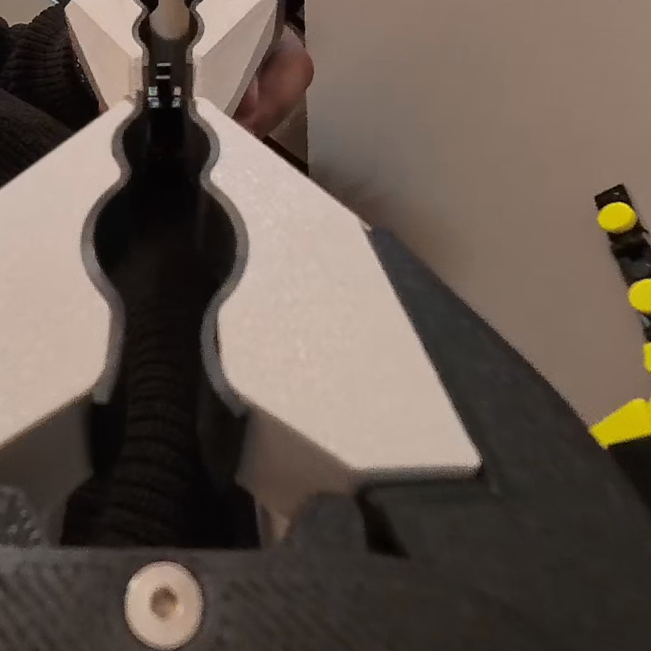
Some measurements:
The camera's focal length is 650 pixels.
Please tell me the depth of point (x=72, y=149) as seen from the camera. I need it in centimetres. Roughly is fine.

Point (x=72, y=149) sits about 10 centimetres away.

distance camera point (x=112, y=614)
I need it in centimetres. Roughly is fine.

Its depth is about 5 centimetres.

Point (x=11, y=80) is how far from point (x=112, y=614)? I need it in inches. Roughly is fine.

I get 15 inches.

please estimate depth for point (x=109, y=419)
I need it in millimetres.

Approximately 73 millimetres.

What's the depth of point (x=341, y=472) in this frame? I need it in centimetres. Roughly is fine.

It's roughly 7 centimetres from the lens.

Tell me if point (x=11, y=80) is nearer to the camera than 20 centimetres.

no

